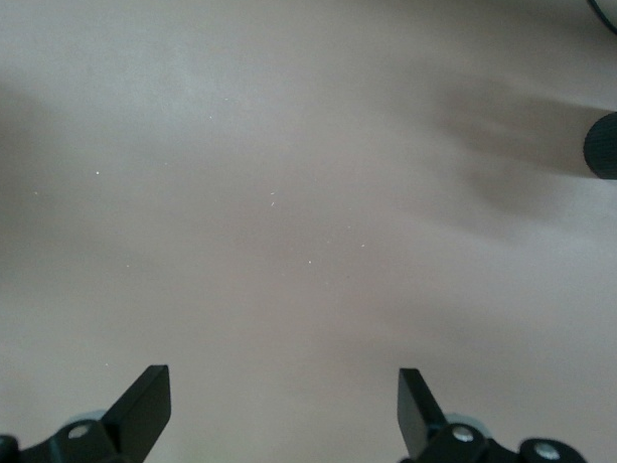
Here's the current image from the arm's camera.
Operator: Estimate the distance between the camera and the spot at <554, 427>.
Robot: Looks like 61.3 cm.
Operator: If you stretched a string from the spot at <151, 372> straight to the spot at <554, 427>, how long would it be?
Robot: I'd say 70.6 cm.
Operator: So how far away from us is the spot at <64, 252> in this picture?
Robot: 60.5 cm.
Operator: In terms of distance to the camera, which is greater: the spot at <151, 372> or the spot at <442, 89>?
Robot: The farther one is the spot at <442, 89>.
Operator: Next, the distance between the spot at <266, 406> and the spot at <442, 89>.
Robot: Somewhere around 55.6 cm.
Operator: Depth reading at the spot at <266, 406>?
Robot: Maybe 62.7 cm.
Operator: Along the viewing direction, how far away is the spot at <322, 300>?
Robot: The camera is 59.9 cm from the spot at <322, 300>.
